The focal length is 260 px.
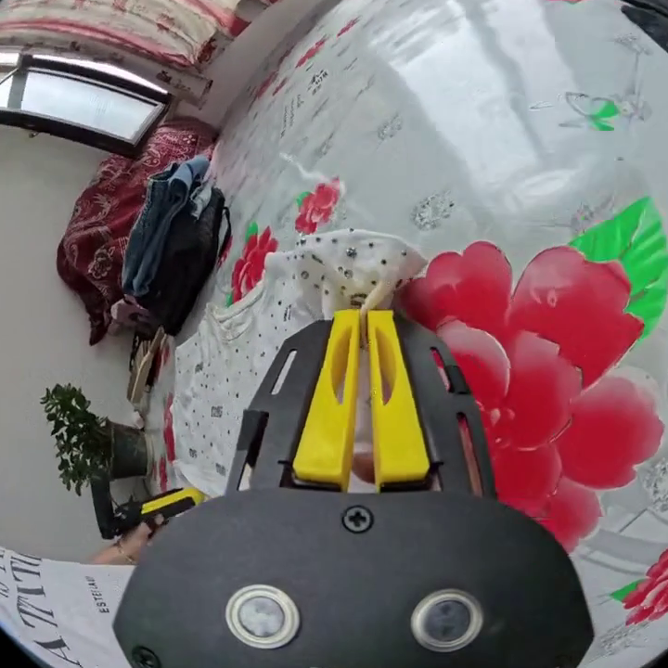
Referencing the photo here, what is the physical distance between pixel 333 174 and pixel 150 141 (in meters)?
1.532

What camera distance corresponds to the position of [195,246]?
486mm

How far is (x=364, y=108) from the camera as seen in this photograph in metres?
0.271

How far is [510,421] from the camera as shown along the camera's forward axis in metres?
0.122

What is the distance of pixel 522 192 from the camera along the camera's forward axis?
129 mm

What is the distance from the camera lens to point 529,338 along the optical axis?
122 millimetres

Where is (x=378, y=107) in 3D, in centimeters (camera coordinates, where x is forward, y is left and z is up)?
(24.9, -5.4, 28.4)

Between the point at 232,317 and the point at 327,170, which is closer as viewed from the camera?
the point at 327,170

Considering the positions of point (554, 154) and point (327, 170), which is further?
point (327, 170)

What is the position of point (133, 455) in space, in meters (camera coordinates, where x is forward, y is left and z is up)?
(0.761, 0.757, -0.465)

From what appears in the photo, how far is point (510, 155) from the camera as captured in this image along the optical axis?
134mm

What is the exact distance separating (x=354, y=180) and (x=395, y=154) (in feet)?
0.179

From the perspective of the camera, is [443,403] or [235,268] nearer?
[443,403]

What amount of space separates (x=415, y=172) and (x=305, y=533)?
0.250 m

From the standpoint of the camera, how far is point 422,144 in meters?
0.194

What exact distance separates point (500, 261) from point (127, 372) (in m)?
1.618

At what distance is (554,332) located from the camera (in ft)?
0.365

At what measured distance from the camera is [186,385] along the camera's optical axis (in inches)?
20.62

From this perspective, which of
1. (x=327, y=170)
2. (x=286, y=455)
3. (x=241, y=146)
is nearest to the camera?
(x=286, y=455)

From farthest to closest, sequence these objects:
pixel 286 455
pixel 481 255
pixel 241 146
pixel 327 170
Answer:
pixel 241 146 → pixel 327 170 → pixel 481 255 → pixel 286 455

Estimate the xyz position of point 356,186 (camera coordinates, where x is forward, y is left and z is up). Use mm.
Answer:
(251, -23, 156)

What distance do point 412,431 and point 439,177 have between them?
200 mm

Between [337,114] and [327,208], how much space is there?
0.195 m
